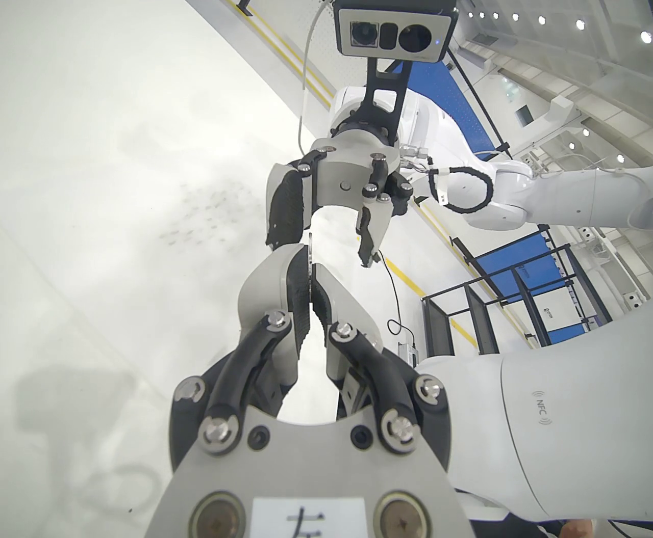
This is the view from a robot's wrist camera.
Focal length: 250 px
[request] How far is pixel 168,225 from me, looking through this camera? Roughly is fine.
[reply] About 24 cm.
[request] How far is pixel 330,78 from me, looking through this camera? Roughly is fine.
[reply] About 253 cm.
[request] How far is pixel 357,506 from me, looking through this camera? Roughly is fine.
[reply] About 5 cm.
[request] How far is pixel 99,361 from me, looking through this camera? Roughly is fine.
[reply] About 17 cm.
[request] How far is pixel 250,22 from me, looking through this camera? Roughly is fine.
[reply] About 217 cm.
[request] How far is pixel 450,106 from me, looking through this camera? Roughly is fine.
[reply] About 243 cm.
